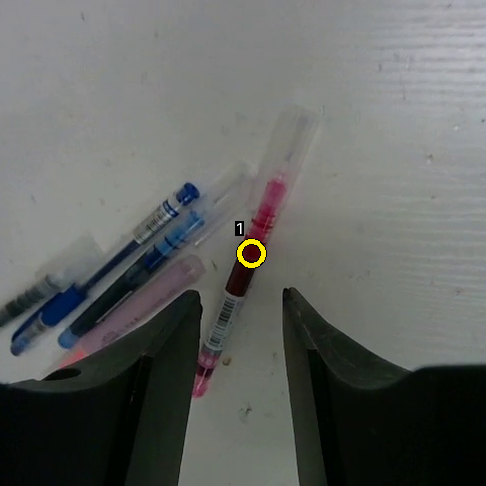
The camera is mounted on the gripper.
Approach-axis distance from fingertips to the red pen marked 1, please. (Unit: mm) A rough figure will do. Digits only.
26
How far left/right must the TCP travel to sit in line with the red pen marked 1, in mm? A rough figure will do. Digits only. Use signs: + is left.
-4
